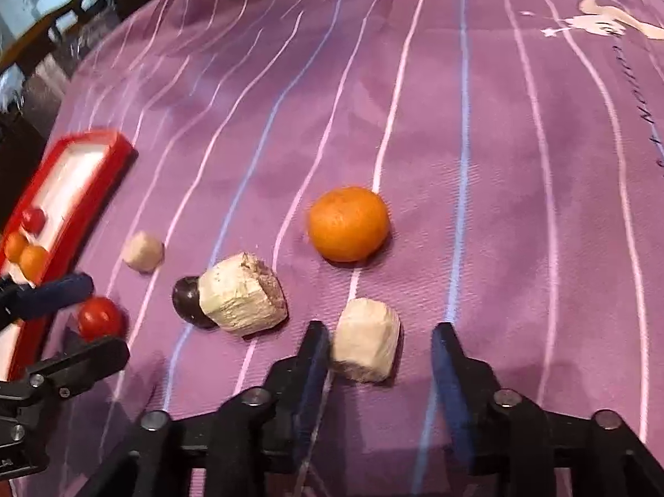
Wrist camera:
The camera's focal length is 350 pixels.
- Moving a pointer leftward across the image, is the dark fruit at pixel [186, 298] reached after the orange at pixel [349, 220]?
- Yes.
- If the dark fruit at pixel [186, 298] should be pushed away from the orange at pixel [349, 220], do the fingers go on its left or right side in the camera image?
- Right.
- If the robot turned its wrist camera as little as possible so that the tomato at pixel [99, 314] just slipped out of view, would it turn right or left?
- Right.
